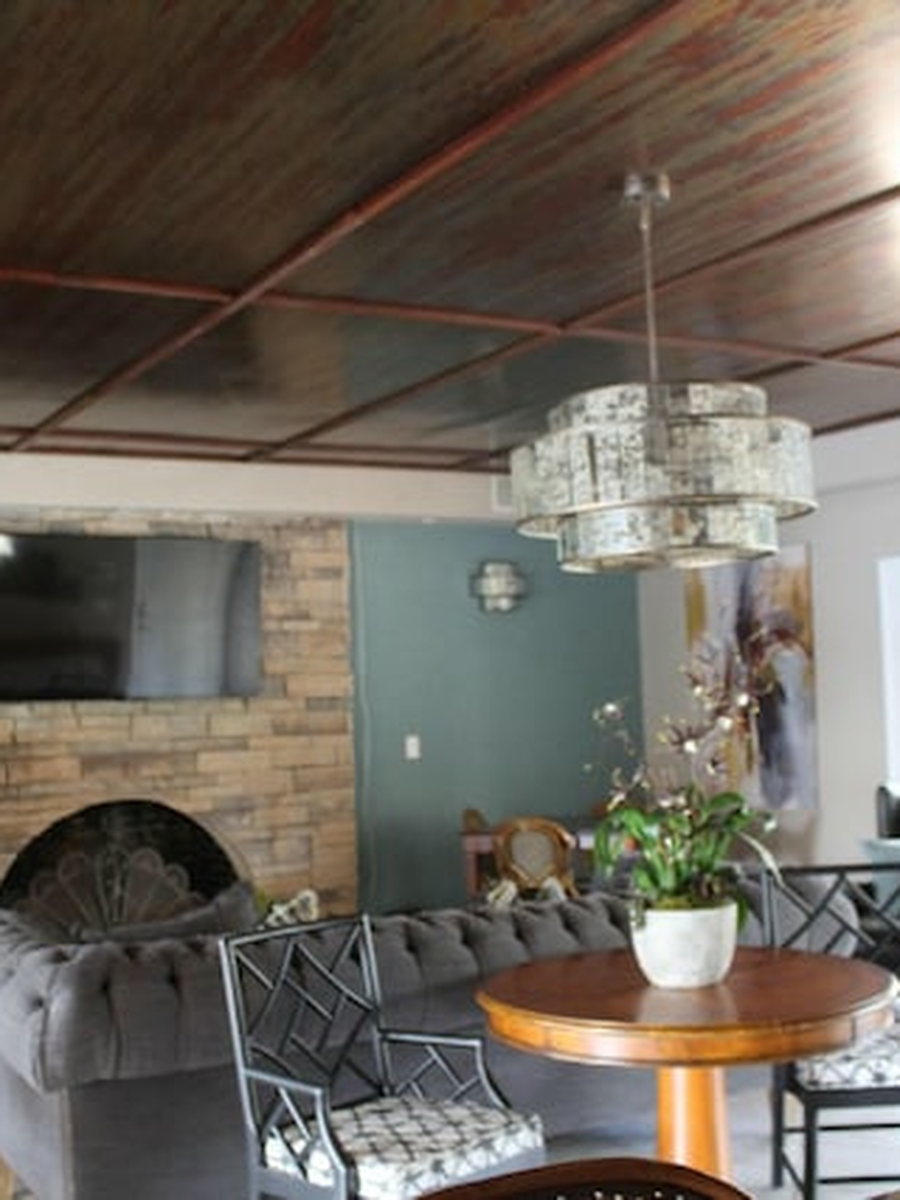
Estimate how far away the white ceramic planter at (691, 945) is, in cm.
342.2
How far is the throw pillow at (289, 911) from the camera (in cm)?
477.0
